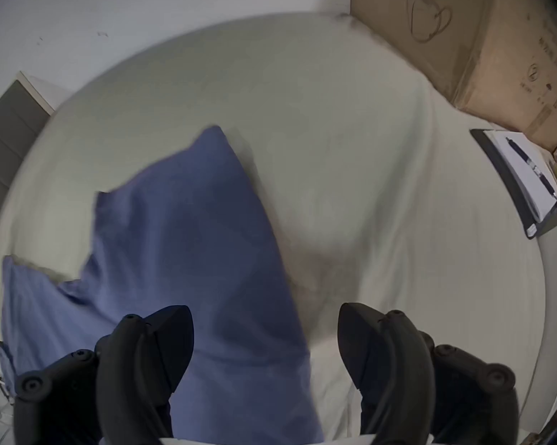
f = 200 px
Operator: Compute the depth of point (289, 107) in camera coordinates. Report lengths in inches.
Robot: Roughly 7.8 in.
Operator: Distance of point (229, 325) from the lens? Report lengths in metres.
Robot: Roughly 0.118 m.
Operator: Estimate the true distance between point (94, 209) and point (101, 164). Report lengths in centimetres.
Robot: Roughly 7.8 cm.
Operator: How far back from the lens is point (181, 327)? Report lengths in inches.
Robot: Roughly 3.6 in.
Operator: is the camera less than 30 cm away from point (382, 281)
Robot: Yes.
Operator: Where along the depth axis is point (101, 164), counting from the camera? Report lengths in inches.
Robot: Roughly 7.8 in.
